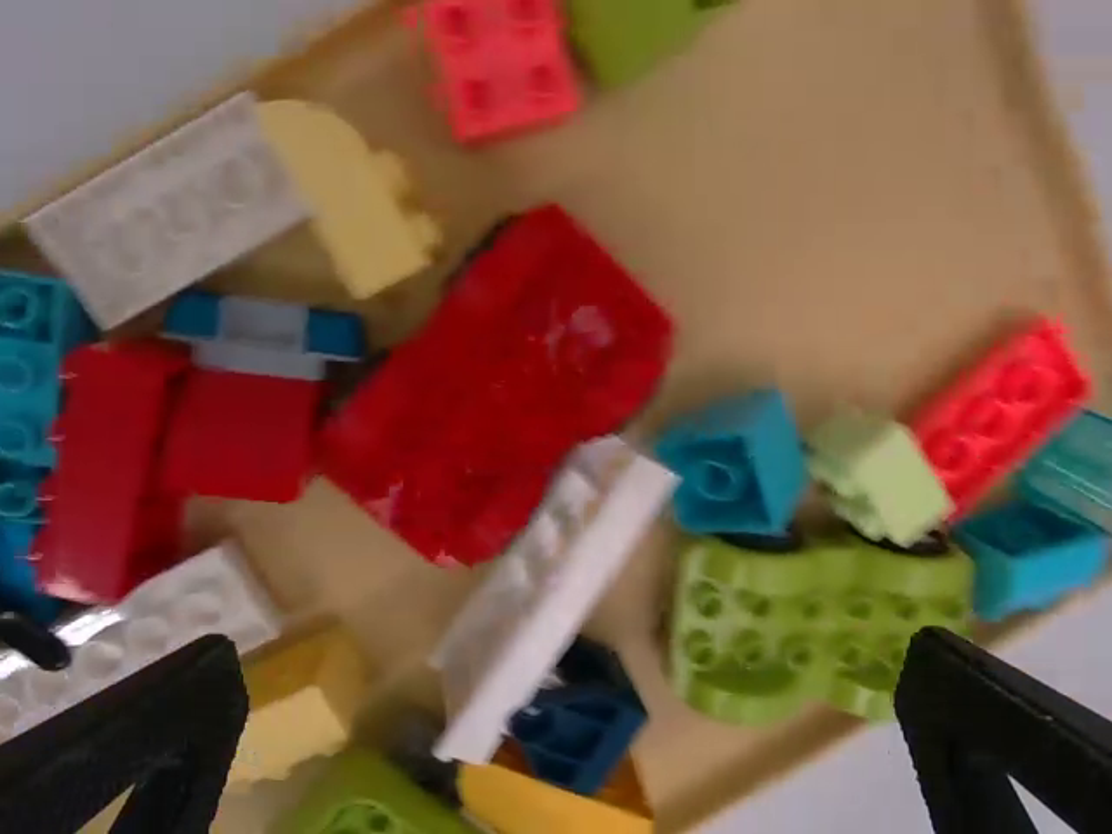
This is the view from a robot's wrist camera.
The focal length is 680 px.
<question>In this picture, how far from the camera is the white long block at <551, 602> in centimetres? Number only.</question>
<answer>18.6</answer>
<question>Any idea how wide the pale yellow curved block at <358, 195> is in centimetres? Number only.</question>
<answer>2.5</answer>
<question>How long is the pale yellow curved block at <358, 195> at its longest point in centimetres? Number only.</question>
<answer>4.6</answer>
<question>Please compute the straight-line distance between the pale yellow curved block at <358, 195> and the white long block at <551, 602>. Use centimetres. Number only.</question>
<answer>11.6</answer>
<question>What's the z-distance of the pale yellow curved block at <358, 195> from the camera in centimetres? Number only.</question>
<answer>16.3</answer>
